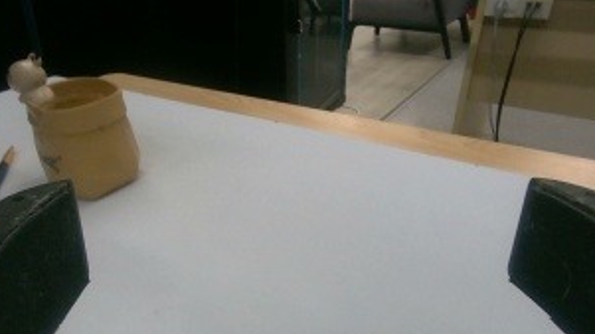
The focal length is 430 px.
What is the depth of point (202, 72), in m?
1.538
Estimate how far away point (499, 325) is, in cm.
22.0
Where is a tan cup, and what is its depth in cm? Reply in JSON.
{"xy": [84, 141], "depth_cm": 31.8}
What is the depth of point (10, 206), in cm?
7.6
